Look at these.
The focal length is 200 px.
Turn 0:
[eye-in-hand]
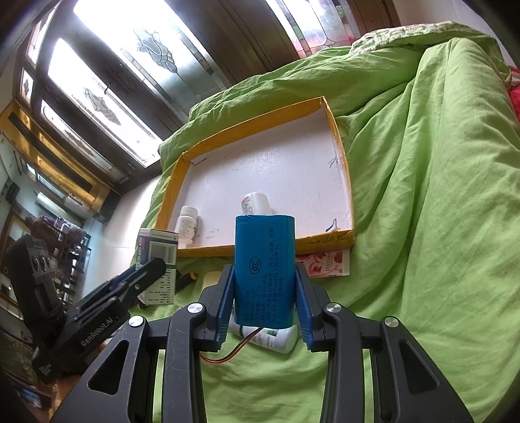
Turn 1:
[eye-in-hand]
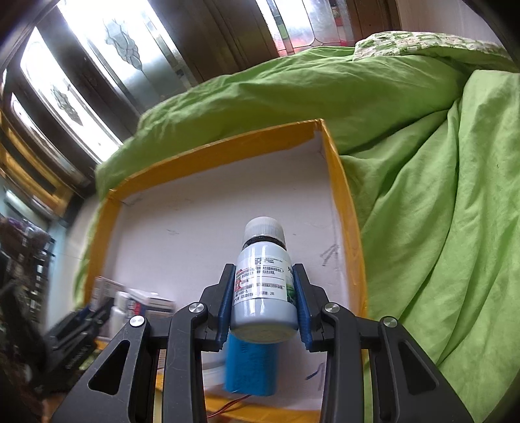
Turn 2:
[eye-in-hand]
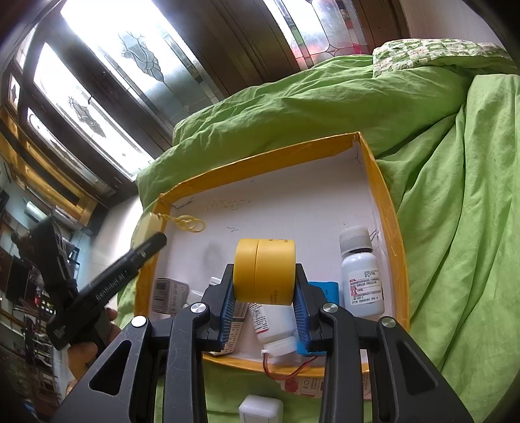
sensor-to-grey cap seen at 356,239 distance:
15.4 centimetres.
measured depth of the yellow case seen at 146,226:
20.6 centimetres.
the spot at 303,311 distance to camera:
7.8 centimetres.
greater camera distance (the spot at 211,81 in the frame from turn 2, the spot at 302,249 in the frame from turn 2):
The spot at 211,81 in the frame from turn 2.
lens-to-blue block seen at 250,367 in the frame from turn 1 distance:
10.6 centimetres.
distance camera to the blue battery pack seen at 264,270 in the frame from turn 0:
10.3 centimetres.
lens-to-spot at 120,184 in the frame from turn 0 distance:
205.5 centimetres.
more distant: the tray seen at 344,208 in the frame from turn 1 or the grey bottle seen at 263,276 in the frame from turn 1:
The tray.
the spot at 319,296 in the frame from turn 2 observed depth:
8.7 centimetres.
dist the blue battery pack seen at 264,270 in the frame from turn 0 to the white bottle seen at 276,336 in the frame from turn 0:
11.1 centimetres.
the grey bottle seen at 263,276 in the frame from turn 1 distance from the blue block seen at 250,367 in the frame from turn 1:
7.0 centimetres.
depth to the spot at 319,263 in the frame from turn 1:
14.5 centimetres.
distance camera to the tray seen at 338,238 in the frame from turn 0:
17.6 centimetres.
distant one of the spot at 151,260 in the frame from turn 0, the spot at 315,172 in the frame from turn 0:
The spot at 315,172 in the frame from turn 0.
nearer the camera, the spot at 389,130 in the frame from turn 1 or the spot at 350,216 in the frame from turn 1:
The spot at 350,216 in the frame from turn 1.
